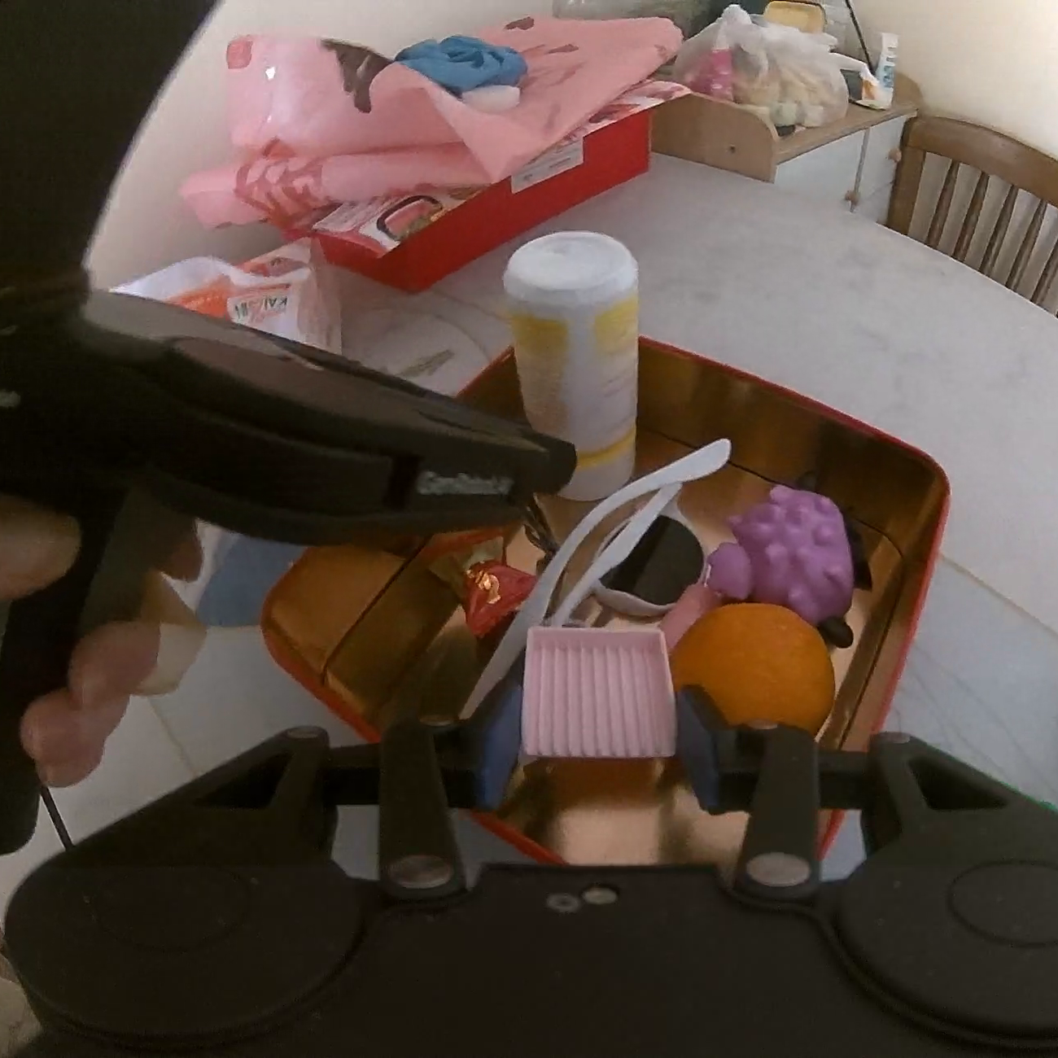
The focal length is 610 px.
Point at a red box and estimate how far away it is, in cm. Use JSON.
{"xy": [616, 152], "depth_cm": 43.8}
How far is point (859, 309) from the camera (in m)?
0.355
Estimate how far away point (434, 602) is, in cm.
24.3
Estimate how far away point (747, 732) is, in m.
0.097
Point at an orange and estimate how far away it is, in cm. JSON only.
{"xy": [761, 659], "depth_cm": 16.7}
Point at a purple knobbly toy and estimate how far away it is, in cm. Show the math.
Position in the image: (793, 556)
Edge pixels: (733, 533), (854, 572)
Span in pixels = sqrt((854 - 733)^2 + (572 - 533)^2) = 127 px
Actual span ≈ 4.4 cm
Depth = focal length * actual span / span in pixels = 610 * 4.4 / 127 = 21.1 cm
